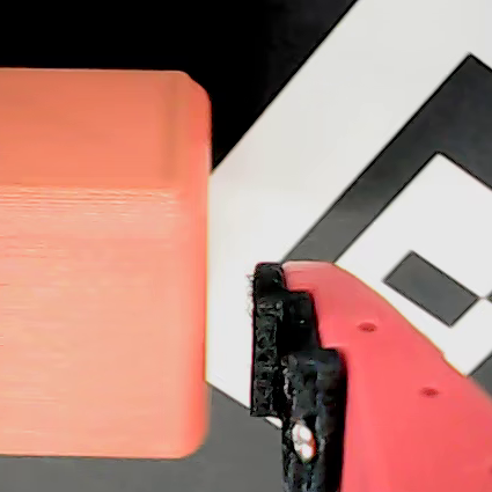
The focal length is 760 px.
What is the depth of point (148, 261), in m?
0.086
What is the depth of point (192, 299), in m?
0.089
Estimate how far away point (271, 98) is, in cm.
11.2
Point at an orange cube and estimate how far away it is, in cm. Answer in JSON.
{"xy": [44, 211], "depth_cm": 8.4}
